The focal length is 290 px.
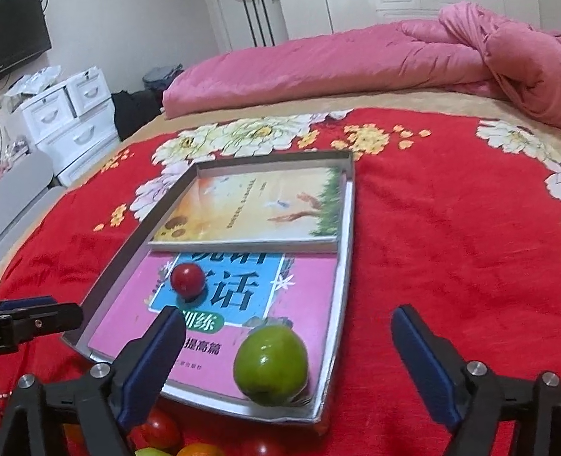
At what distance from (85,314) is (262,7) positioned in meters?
3.39

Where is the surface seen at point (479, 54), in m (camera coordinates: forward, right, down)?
(0.490, 0.478, -0.421)

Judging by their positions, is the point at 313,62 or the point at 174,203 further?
the point at 313,62

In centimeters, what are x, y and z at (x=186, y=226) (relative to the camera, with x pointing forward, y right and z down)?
(31.4, -10.4, -0.2)

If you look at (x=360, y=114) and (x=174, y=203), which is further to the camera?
(x=360, y=114)

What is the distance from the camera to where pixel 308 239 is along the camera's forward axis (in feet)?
0.83

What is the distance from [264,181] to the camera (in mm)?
359

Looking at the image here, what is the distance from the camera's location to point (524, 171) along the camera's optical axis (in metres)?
0.25

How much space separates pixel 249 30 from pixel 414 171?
3.31 metres

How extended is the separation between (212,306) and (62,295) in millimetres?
234

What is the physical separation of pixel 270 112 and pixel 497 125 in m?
0.47

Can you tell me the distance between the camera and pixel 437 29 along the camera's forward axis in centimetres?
70.5

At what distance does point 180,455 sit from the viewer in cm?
12.7

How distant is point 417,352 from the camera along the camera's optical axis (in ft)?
0.26

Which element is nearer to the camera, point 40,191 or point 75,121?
point 40,191

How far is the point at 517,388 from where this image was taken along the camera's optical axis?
0.168ft

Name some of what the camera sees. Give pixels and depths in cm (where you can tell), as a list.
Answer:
- red tomato (188, 278): 22.9 cm
- grey tray (341, 276)
- green apple (270, 365): 14.0 cm

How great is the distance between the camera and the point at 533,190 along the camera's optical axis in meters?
0.22
